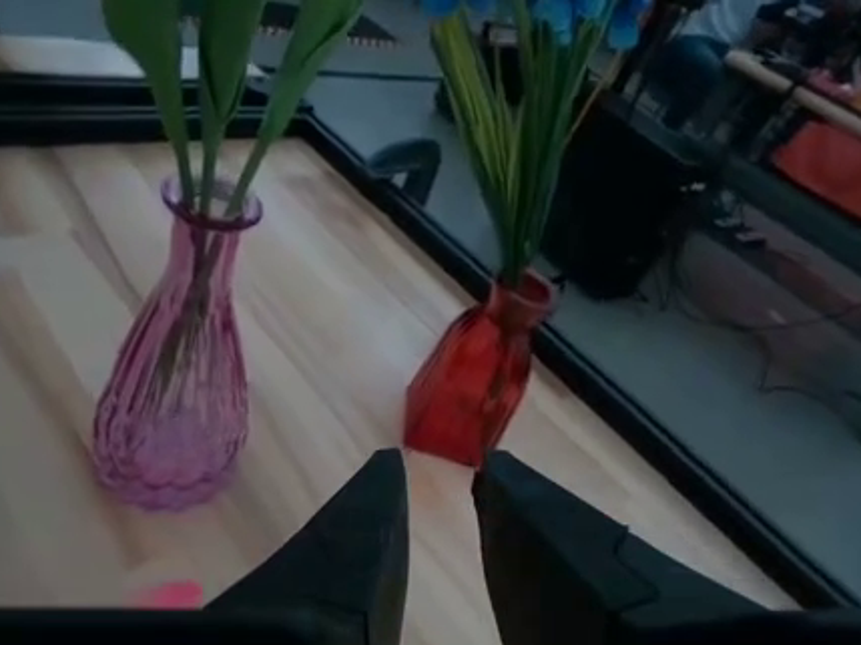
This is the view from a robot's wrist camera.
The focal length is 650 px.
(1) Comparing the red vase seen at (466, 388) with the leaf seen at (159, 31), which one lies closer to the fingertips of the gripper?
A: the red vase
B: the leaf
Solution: B
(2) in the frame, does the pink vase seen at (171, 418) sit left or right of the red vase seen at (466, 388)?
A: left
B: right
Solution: A
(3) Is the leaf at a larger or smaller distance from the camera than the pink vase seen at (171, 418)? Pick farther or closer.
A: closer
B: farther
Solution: A
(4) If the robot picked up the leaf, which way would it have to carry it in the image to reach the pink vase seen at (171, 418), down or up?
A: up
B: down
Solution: B
